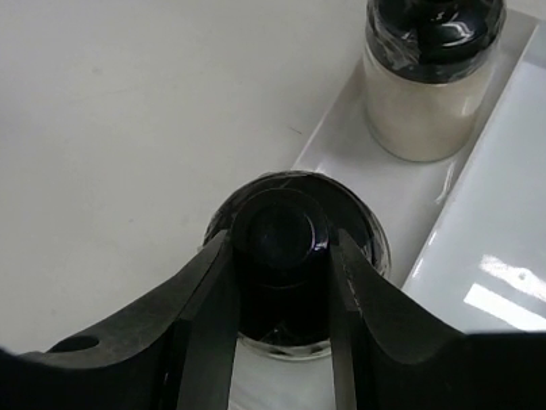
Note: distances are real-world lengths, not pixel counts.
Operator: Kindly provide the distance between the spot at pixel x=188, y=50 and the spot at pixel x=106, y=340.
Robot: Approx. 12.4 inches.
Operator: Does the spot at pixel x=257, y=344 appear closer to the camera than the spot at pixel x=204, y=195 in this picture? Answer yes or no.
Robot: Yes.
Operator: What's the as-the-crow-flies distance from the spot at pixel x=273, y=140 to the spot at pixel x=204, y=195?
Robot: Approx. 2.1 inches.
Operator: Out of the spot at pixel x=277, y=148 and the spot at pixel x=106, y=340, which one is the farther away?
Robot: The spot at pixel x=277, y=148.
Operator: Range to the spot at pixel x=188, y=50?
Robot: Approx. 14.4 inches.
Operator: distance from camera to the spot at pixel x=102, y=10?
Robot: Approx. 15.3 inches.
Operator: does the spot at pixel x=273, y=140 exceed 8.3 inches in distance from the camera
Answer yes or no.
Robot: Yes.
